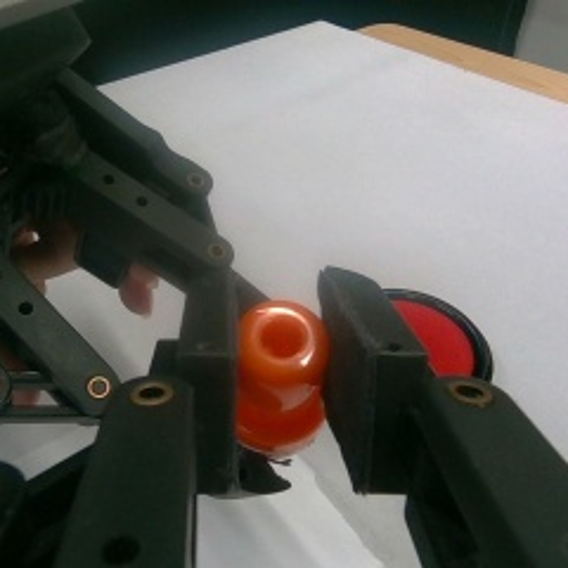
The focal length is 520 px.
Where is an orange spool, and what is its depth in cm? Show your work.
Location: (285, 337)
Endpoints: (280, 455), (285, 302)
Apparent span = √((285 − 280)² + (455 − 302)²) = 153 px
True span ≈ 2.9 cm
Distance = focal length × true span / apparent span = 520 × 2.9 / 153 = 9.9 cm
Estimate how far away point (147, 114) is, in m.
0.423
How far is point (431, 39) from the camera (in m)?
0.540
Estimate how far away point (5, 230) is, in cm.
12.1
